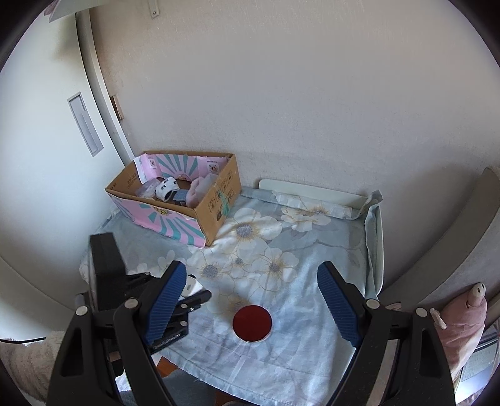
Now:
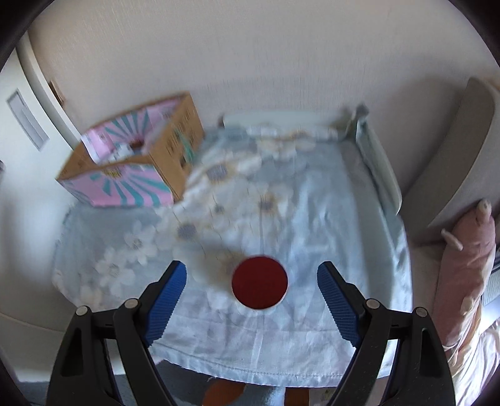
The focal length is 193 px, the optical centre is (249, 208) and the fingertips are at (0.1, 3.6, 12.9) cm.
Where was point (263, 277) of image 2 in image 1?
[256, 321]
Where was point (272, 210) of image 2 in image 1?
[278, 273]
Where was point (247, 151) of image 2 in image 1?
[272, 217]
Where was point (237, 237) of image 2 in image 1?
[247, 287]
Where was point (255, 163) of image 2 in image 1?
[276, 230]
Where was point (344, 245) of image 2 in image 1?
[325, 312]
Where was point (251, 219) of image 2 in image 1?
[261, 276]
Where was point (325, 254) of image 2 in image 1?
[308, 315]
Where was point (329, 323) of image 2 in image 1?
[296, 365]
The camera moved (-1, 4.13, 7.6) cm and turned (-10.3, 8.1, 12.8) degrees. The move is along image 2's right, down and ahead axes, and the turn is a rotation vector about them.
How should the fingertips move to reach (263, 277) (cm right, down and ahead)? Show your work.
Match in image 1: (256, 321)
Lens distortion: too large to triangulate
Depth ≈ 16.4 cm
Right of the camera ≈ 1.3 cm
Down from the camera ≈ 6.2 cm
From the fingertips = (right, down, depth) − fingertips = (1.3, 6.2, 16.4) − (0.1, 3.6, 12.9) = (1.2, 2.6, 3.5) cm
Would the fingertips close on that exact spot? no
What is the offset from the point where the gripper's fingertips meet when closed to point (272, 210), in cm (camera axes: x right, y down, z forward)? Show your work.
Match in image 1: (278, 273)
Lens distortion: too large to triangulate
Depth ≈ 26.1 cm
Right of the camera = (x − centre x) × depth ÷ focal length = (272 − 249) × 26.1 ÷ 193 = 3.1 cm
Down from the camera = (y − centre y) × depth ÷ focal length = (210 − 208) × 26.1 ÷ 193 = 0.3 cm
From the fingertips = (right, down, depth) − fingertips = (3.1, 0.3, 26.1) − (0.1, 3.6, 12.9) = (3.0, -3.3, 13.2) cm
Would the fingertips close on that exact spot? no
